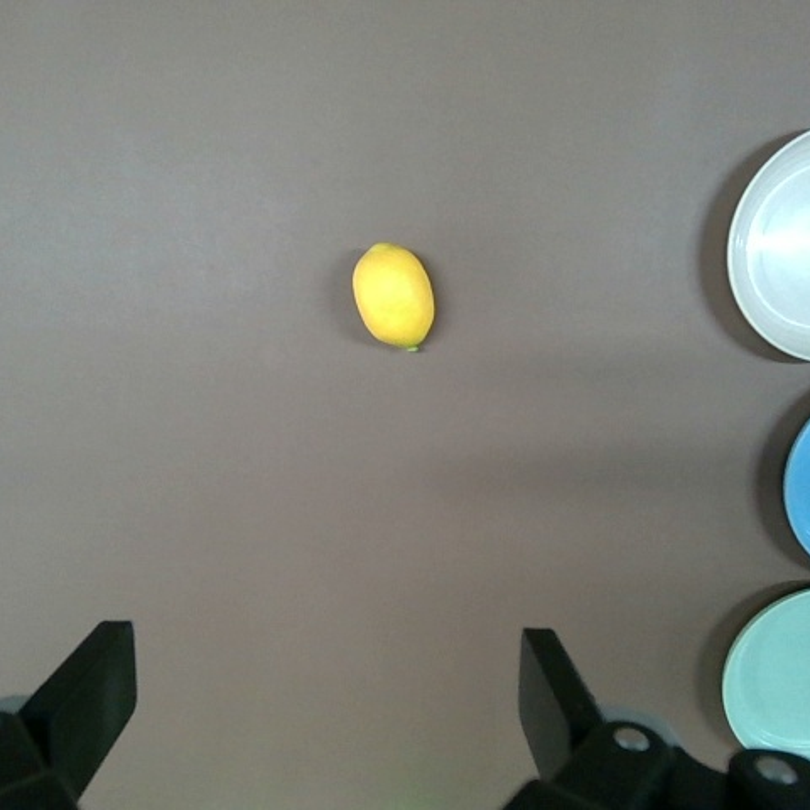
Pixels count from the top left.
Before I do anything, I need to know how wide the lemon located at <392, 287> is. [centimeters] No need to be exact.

6 centimeters.

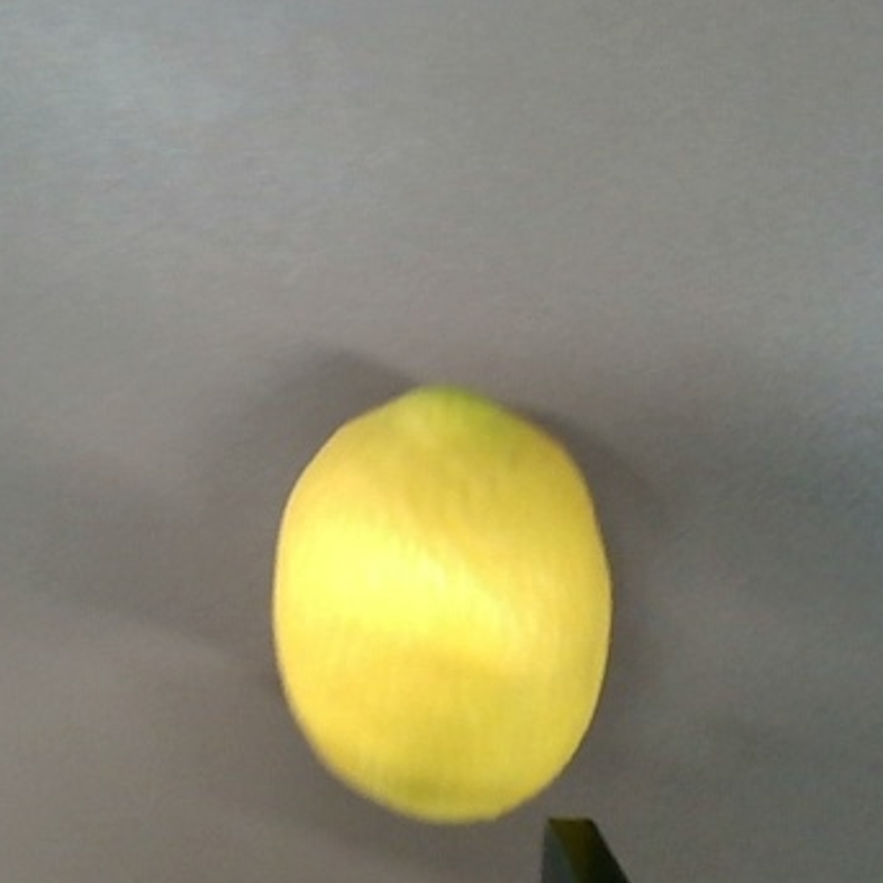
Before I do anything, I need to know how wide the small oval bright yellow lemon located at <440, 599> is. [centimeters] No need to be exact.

6 centimeters.

